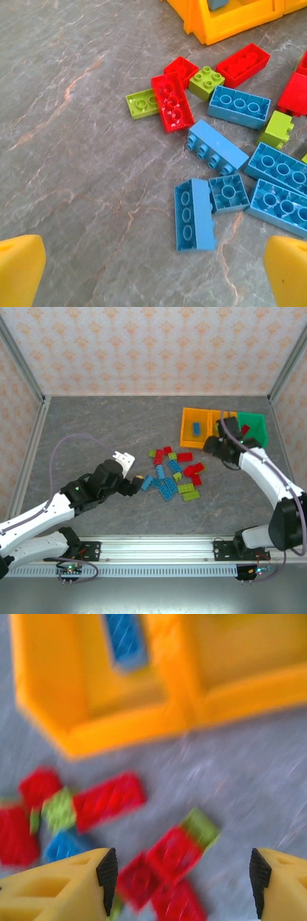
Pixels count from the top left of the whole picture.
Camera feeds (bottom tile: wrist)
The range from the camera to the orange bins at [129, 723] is 20.0 cm.
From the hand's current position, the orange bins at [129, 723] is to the left.
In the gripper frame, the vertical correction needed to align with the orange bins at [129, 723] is 1.5 cm up.
